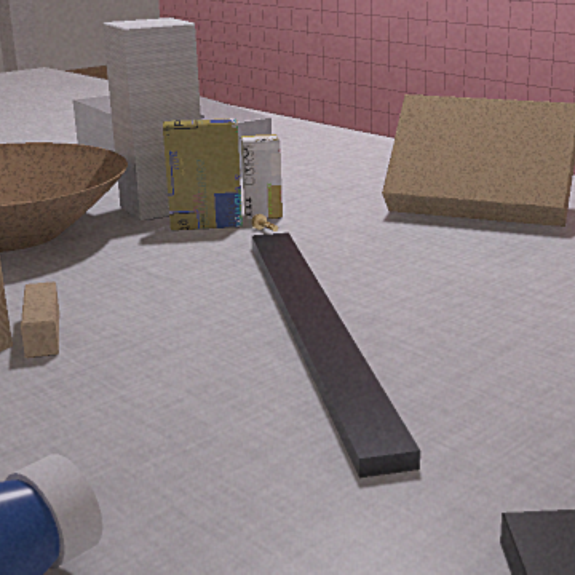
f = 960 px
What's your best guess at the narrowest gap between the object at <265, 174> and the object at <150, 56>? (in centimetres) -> 2.7
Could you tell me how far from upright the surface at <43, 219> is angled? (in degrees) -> 48
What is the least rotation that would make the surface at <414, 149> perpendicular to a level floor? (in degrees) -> 46
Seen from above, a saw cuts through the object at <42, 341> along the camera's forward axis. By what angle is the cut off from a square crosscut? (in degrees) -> 78
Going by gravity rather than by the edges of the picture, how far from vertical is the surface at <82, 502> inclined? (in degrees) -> 30
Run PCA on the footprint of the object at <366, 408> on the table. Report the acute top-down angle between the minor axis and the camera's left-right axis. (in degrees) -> 10
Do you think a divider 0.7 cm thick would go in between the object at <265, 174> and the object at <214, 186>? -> No.
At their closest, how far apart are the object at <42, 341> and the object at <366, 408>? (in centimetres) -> 10.4
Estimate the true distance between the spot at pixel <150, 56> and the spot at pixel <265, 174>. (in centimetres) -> 9.8
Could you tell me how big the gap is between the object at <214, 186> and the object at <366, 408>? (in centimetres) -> 4.0
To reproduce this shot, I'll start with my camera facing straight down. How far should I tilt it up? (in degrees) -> 68
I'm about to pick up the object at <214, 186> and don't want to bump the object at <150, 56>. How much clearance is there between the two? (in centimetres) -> 1.7
